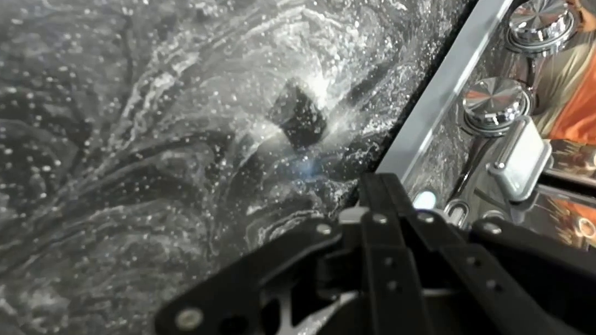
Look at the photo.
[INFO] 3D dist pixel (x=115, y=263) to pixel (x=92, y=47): 8 cm.
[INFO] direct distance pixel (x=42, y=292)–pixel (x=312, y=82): 14 cm.
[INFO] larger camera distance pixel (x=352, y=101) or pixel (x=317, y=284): Pixel (x=352, y=101).
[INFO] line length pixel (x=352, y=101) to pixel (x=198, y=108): 9 cm.
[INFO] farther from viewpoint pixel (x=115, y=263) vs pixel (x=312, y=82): Pixel (x=312, y=82).
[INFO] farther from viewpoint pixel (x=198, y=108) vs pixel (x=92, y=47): Pixel (x=198, y=108).
